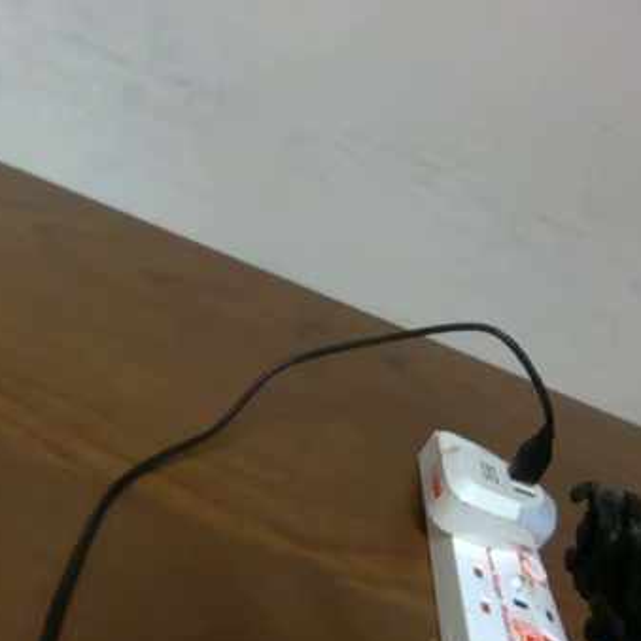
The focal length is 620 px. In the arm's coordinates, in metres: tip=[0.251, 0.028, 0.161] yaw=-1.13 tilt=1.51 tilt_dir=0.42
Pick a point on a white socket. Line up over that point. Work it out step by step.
White socket: at (507, 615)
Spot straight below the gripper: below the picture
Error right in the picture ≈ 0.178 m
Error up in the picture ≈ 0.133 m
Picture right, in the arm's axes = (cos(yaw), sin(yaw)) = (cos(-1.13), sin(-1.13)) = (0.427, -0.904)
Picture up, in the arm's axes = (-sin(yaw), cos(yaw)) = (0.904, 0.427)
Move = error right * picture right + error up * picture up = 0.178 * (0.427, -0.904) + 0.133 * (0.904, 0.427) = (0.196, -0.104) m
Target = tip + move = (0.251, 0.028) + (0.196, -0.104) = (0.447, -0.076) m
Length of the move = sqrt(0.196^2 + (-0.104)^2) = 0.222 m
Already lined up (within 0.02 m)? 0.222 >= 0.02, so no
